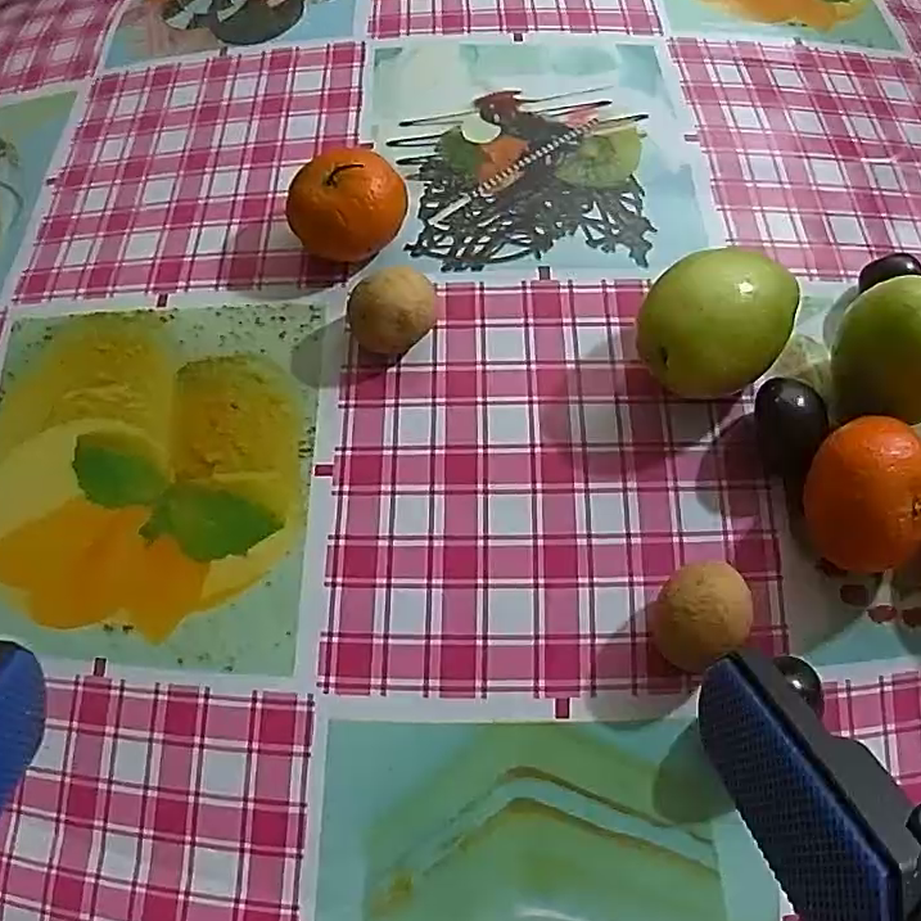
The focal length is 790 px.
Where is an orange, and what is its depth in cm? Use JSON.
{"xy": [876, 483], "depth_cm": 16.0}
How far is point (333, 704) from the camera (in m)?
0.19
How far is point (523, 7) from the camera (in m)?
0.30
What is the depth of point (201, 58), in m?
0.31
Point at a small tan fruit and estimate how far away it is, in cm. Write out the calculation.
Location: (391, 308)
Edges: (354, 339), (427, 279)
Apparent size = √((427 - 354)² + (339 - 279)²) = 94 px
Physical size ≈ 2.7 cm
Distance from the camera = focal length · physical size / apparent size = 790 · 2.7 / 94 = 22.7 cm
